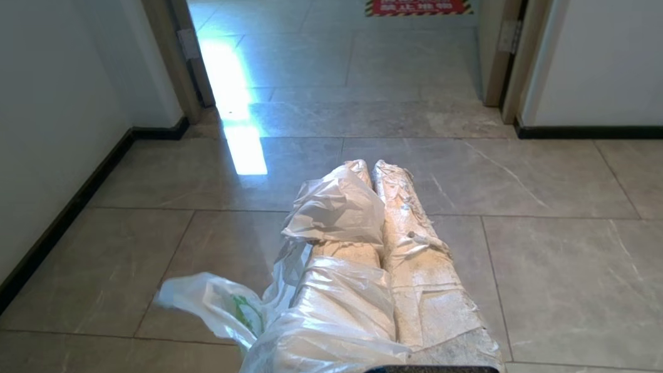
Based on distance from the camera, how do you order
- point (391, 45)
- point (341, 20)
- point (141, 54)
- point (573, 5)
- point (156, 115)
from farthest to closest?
point (341, 20) > point (391, 45) > point (156, 115) > point (141, 54) > point (573, 5)

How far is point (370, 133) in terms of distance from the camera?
138.5 centimetres

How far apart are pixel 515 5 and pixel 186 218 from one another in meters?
1.163

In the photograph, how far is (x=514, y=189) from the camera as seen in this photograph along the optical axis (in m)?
1.131

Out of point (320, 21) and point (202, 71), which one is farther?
point (320, 21)

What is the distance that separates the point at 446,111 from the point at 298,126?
52.7cm

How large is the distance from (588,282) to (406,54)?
4.235 feet

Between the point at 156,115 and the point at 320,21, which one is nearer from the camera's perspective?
the point at 156,115

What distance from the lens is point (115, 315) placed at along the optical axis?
3.027 ft

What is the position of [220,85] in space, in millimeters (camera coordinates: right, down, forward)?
(-478, -431, 1746)

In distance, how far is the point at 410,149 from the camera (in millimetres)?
1302

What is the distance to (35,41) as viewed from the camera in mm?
1057

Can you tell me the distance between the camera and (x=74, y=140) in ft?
3.904

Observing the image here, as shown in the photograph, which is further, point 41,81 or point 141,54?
point 141,54

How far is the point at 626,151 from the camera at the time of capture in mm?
1209

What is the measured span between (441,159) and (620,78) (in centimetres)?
55.6

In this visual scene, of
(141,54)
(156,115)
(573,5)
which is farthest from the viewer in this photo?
(156,115)

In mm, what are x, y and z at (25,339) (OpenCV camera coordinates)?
(-684, 343, 893)

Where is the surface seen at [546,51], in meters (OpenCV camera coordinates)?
(0.606, -0.383, 1.142)

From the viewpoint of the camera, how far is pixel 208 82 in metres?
1.533

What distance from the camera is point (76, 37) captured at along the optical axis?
1.192 m

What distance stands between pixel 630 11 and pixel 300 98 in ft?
3.503

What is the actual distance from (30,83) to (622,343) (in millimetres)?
1490
